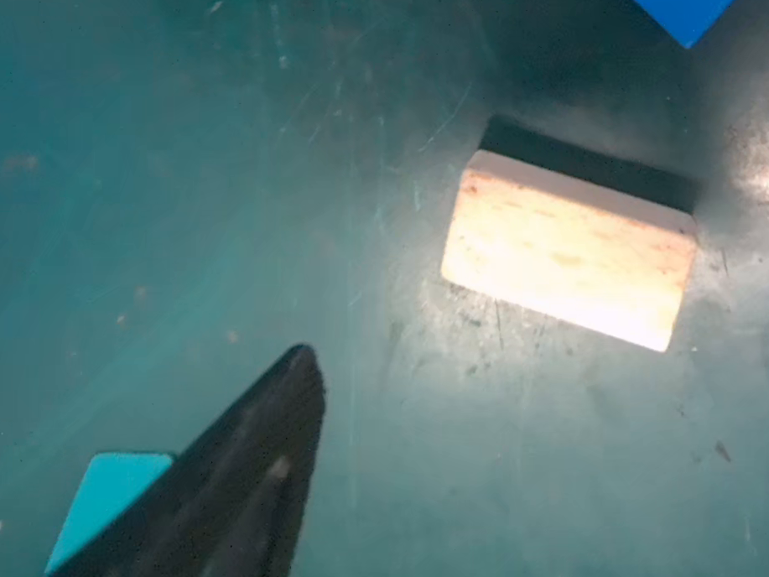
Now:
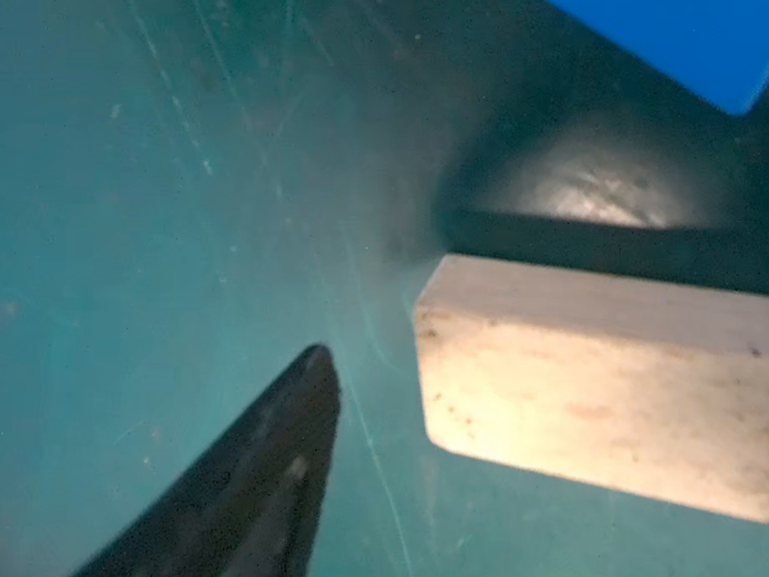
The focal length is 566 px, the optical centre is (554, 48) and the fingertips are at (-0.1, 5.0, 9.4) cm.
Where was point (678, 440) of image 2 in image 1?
[620, 285]
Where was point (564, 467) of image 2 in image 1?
[536, 300]
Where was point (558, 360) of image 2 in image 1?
[558, 219]
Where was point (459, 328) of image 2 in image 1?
[495, 187]
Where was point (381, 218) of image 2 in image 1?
[416, 120]
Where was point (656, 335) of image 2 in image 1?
[623, 211]
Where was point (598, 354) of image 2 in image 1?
[585, 218]
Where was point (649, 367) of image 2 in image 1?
[616, 231]
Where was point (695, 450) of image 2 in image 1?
[630, 294]
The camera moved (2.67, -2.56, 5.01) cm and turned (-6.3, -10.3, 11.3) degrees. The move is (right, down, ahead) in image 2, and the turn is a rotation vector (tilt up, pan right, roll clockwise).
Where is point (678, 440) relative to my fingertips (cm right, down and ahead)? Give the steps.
Match in image 1: (620, 285)
Lens distortion: small
Without the rotation = (620, 285) rotated by (6.3, 10.3, -11.3) degrees = (762, 196)
Disparity in y = 196 − 440 = -244 px
Pixels from centre = 196 − 48 = 148 px
Depth = (focal length × move down − pixels from centre × move ahead) ÷ disparity = (566 × (-2.56) − 148 × 5.01) ÷ (-244) = (-1448.96 − 741.48) ÷ (-244) = -2190.44 ÷ (-244) = 9.0 cm
Right of the camera ≈ 2.0 cm
Down from the camera ≈ 5.8 cm
Offset = (right, down, depth) − fingertips = (2.0, 5.8, 9.0) − (-0.1, 5.0, 9.4) = (2.1, 0.8, -0.4) cm
Is that point where the fingertips would close? maybe
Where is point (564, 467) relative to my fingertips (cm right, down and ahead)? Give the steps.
Match in image 1: (536, 300)
Lens distortion: small
Without the rotation = (536, 300) rotated by (6.3, 10.3, -11.3) degrees = (679, 221)
Disparity in y = 221 − 467 = -246 px
Pixels from centre = 221 − 48 = 173 px
Depth = (focal length × move down − pixels from centre × move ahead) ÷ disparity = (566 × (-2.56) − 173 × 5.01) ÷ (-246) = (-1448.96 − 866.73) ÷ (-246) = -2315.69 ÷ (-246) = 9.4 cm
Right of the camera ≈ 0.2 cm
Down from the camera ≈ 6.6 cm
Offset = (right, down, depth) − fingertips = (0.2, 6.6, 9.4) − (-0.1, 5.0, 9.4) = (0.3, 1.6, 0.0) cm
Is that point where the fingertips would close? maybe
